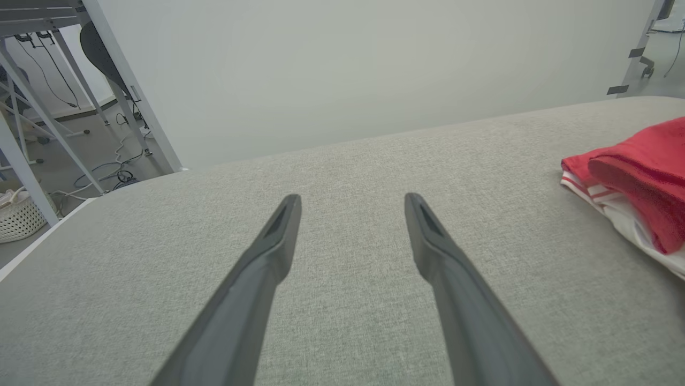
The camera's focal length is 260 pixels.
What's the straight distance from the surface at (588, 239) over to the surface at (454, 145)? 18.4 centimeters
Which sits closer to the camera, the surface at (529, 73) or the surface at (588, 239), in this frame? the surface at (588, 239)
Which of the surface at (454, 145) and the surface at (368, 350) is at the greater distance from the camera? the surface at (454, 145)
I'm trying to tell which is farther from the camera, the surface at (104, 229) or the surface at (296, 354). the surface at (104, 229)
